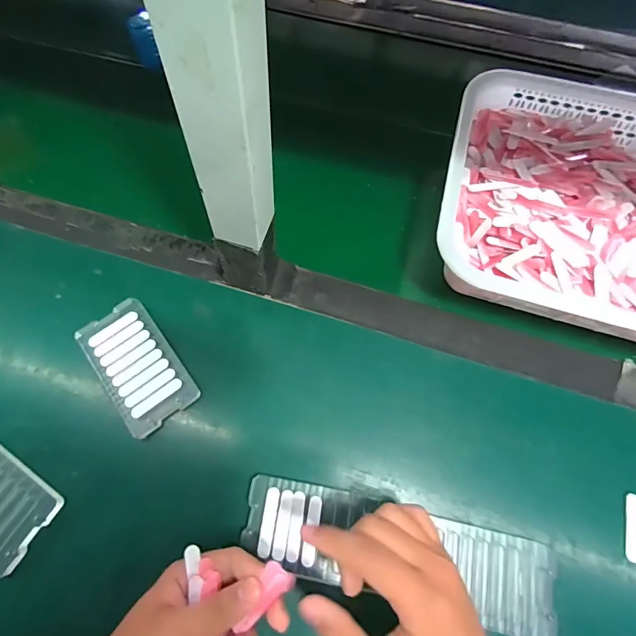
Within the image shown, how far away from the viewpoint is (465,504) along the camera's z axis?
369 millimetres

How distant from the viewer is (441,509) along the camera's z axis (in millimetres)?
366

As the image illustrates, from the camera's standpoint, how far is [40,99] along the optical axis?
604 mm

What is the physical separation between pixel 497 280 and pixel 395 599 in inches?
10.52

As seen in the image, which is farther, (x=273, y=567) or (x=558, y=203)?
(x=558, y=203)

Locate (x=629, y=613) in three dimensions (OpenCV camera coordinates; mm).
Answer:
(242, 230, 352)

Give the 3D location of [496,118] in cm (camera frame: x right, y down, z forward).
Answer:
(19.5, -22.1, 45.9)

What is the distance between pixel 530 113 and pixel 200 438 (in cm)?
49.2

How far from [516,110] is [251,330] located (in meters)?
0.384

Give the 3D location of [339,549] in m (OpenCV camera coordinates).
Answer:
(0.012, 0.146, 0.268)

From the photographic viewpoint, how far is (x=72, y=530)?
13.43 inches

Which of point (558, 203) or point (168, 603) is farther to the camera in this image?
point (558, 203)

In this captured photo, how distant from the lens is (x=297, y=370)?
15.38 inches

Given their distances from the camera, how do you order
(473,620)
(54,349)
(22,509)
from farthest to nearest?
1. (54,349)
2. (22,509)
3. (473,620)

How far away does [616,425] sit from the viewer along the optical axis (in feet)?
1.308

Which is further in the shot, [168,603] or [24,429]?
[24,429]

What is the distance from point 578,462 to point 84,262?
0.511 meters

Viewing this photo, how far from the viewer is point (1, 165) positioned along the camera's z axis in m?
0.599

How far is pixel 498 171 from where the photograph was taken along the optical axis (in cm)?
42.5

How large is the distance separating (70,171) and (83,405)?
0.532 metres

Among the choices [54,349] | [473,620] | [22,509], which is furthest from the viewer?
[54,349]

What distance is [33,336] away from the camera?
0.395m

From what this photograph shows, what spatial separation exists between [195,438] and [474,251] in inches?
12.31
